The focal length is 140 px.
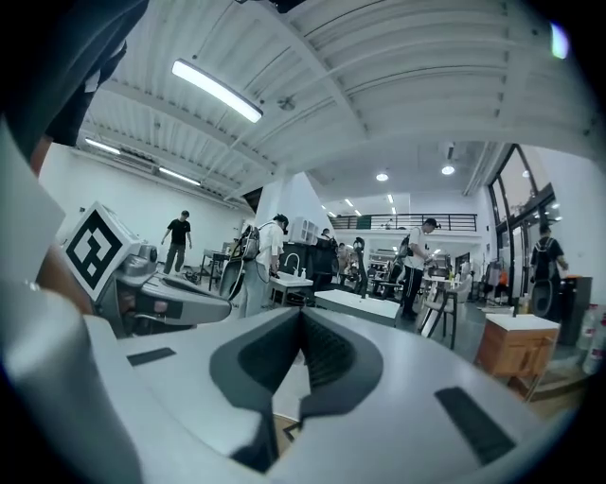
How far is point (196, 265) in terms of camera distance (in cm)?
431.0

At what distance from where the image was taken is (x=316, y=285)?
1.807m

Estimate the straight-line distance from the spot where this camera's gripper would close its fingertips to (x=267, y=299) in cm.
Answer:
241.3

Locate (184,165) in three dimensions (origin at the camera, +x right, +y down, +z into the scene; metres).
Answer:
(-2.988, -1.835, 2.713)

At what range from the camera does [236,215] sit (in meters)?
5.382

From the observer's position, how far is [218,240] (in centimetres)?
490.4

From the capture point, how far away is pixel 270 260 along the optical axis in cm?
153.6

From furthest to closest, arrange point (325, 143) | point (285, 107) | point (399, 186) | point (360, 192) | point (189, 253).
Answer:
point (360, 192)
point (399, 186)
point (189, 253)
point (325, 143)
point (285, 107)

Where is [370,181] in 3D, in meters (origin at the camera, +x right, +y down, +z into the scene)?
(3.219, -2.782, 6.299)

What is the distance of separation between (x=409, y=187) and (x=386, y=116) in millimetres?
5574

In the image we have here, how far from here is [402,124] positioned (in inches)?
48.65

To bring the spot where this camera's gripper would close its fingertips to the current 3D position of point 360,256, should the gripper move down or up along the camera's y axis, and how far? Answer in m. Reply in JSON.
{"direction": "down", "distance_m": 0.153}

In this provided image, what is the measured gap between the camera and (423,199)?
5.132 m

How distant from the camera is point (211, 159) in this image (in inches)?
106.84

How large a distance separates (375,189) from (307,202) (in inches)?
159.18

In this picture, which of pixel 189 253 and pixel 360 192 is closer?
pixel 189 253

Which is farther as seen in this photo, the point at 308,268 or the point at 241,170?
the point at 241,170

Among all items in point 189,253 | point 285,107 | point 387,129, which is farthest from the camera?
point 189,253

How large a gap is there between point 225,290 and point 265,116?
2.329 m

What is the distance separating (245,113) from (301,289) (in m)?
2.277

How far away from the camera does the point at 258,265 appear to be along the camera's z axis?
1453 mm

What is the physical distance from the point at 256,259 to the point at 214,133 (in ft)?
7.256

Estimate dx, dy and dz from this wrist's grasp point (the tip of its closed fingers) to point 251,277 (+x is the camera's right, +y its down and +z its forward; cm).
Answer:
(-55.0, 35.1, 133.1)

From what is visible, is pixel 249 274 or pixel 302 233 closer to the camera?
pixel 249 274

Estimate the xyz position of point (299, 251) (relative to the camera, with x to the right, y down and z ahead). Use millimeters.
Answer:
(-71, 201, 2263)

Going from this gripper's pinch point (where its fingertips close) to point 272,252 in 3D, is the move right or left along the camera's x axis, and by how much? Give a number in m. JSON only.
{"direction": "left", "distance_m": 0.340}

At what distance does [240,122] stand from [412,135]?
237.8 cm
